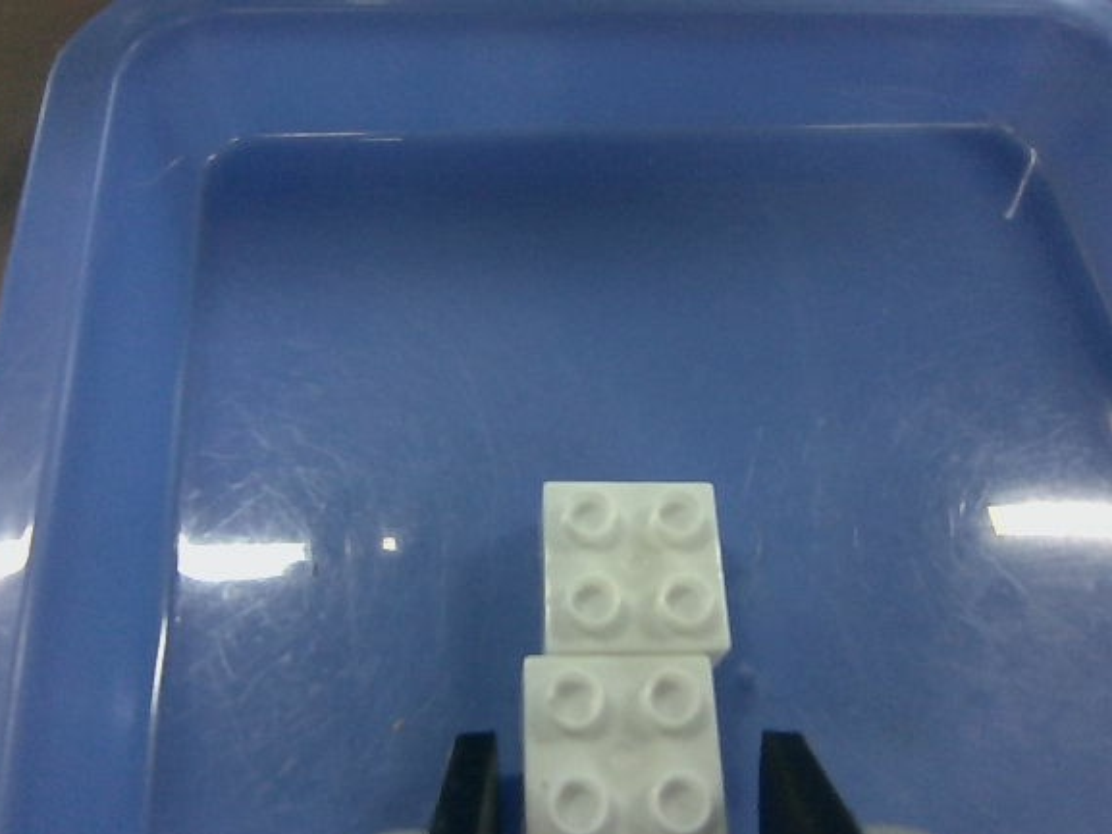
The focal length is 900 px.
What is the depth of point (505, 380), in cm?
19.7
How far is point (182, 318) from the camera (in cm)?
19.8
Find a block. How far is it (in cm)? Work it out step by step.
Location: (621, 727)
Endpoints: (525, 761), (720, 754)
Size in the image = √((720 − 525)² + (761 − 754)²) = 195 px
Physical size ≈ 3.2 cm
Depth = focal length × physical size ÷ size in the image = 900 × 3.2 ÷ 195 = 14.8 cm
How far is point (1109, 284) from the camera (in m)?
0.220
